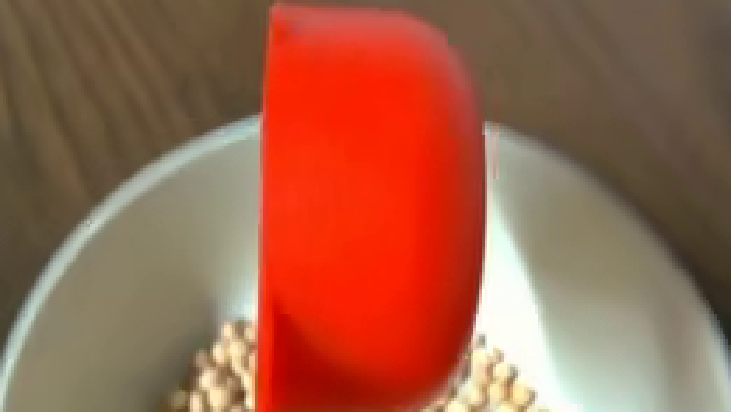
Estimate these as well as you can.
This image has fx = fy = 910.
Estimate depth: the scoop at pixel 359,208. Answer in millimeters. 108 millimeters
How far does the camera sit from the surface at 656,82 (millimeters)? 355 millimeters
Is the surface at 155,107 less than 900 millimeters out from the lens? yes
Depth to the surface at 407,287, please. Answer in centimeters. 10.9 centimeters
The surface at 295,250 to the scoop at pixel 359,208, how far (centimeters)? 0.9 centimeters
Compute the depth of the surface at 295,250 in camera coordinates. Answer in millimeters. 106 millimeters
